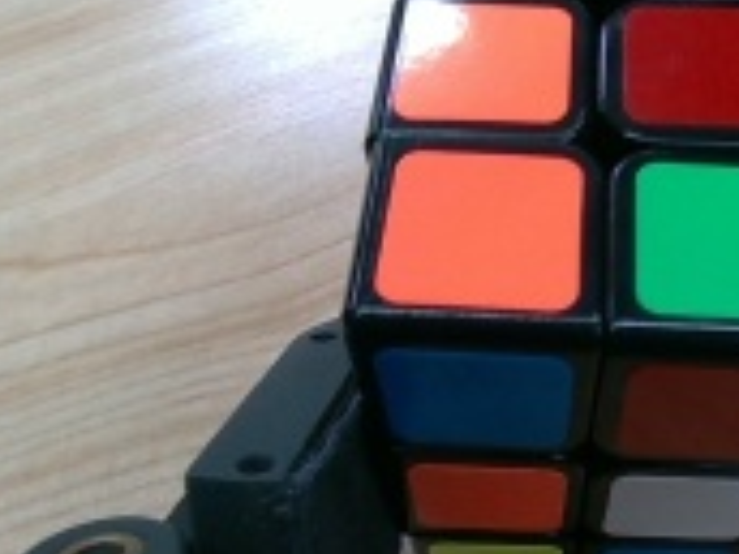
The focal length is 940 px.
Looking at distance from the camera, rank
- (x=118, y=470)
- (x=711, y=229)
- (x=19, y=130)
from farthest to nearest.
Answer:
1. (x=19, y=130)
2. (x=118, y=470)
3. (x=711, y=229)

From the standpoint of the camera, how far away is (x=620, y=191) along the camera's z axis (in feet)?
0.222

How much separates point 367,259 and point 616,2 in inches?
1.34

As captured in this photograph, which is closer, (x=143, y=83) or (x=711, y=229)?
(x=711, y=229)

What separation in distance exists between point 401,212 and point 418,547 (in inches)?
1.50

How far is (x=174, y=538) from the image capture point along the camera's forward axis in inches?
2.80

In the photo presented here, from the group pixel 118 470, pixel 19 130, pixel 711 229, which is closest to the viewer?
pixel 711 229

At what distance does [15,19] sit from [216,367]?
0.084 m

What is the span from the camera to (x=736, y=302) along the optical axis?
0.200 feet

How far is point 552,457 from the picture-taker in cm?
7.4

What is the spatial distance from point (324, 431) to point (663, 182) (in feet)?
0.107

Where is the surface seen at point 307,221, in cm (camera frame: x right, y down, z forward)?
(-0.9, -0.8, 14.9)

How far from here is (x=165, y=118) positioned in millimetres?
166

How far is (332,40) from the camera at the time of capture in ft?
0.563

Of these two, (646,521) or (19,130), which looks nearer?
(646,521)

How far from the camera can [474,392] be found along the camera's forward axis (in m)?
0.068

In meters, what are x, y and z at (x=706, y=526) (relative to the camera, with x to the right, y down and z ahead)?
(0.030, 0.023, 0.079)

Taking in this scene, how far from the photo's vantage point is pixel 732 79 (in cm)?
7.2

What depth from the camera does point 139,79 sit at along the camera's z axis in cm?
17.2

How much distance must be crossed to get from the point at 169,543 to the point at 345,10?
0.409ft

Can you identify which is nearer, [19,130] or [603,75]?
[603,75]

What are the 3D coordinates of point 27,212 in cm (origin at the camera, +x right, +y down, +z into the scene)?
(-5.0, -0.9, 15.8)

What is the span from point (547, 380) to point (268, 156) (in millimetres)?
100
